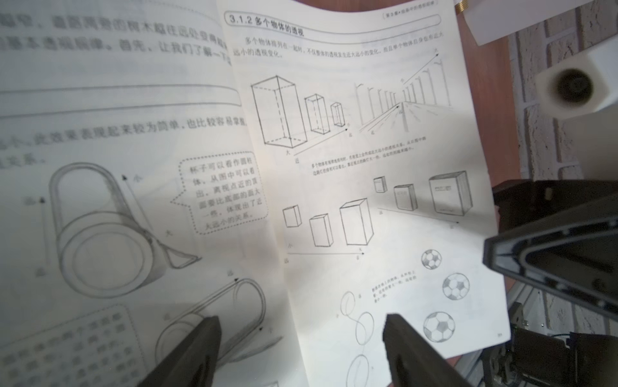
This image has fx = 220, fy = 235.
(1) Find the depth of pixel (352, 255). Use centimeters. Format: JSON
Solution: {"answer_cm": 15.3}
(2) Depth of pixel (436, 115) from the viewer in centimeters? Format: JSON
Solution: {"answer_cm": 18.6}
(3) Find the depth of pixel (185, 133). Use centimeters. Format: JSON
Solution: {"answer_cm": 9.7}
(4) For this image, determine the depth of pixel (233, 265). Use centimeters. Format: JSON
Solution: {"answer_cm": 10.9}
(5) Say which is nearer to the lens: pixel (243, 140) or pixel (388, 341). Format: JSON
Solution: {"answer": "pixel (388, 341)"}
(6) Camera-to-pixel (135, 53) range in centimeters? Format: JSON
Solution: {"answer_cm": 8.7}
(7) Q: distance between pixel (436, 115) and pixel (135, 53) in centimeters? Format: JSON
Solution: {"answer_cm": 20.8}
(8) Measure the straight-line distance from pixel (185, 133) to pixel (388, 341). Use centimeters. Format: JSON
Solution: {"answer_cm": 12.1}
